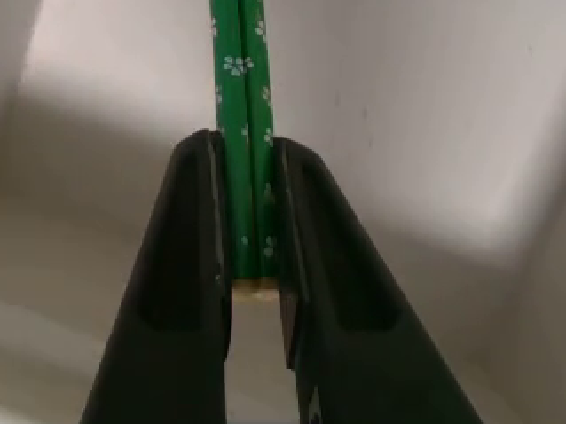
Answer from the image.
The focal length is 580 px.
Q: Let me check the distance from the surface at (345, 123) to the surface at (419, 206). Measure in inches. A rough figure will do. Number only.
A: 3
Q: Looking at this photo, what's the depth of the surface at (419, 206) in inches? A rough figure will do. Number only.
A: 14
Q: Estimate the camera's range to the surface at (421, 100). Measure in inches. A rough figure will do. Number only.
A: 14
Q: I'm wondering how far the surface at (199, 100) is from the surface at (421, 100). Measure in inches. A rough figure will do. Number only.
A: 5
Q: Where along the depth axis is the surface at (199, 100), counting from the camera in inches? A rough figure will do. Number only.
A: 13
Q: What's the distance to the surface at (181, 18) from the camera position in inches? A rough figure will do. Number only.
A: 13
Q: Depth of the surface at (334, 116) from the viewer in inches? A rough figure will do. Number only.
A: 14
